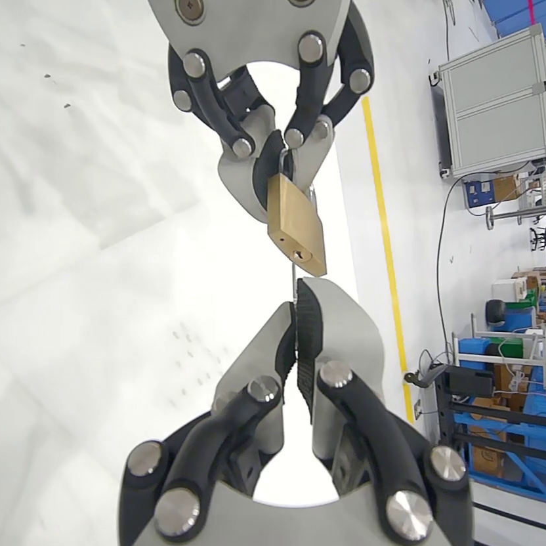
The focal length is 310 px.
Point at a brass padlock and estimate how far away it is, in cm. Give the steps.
Pixel: (295, 220)
Opposite edges: (291, 181), (298, 265)
Apparent span = sqrt((298 - 291)**2 + (265 - 181)**2) = 84 px
Actual span ~ 4.0 cm
Distance from the camera = focal length * actual span / apparent span = 310 * 4.0 / 84 = 14.8 cm
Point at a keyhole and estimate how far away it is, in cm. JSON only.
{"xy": [298, 255], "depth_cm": 15.2}
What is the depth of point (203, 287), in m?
0.31
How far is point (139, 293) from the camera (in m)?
0.26
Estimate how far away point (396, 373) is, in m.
2.09
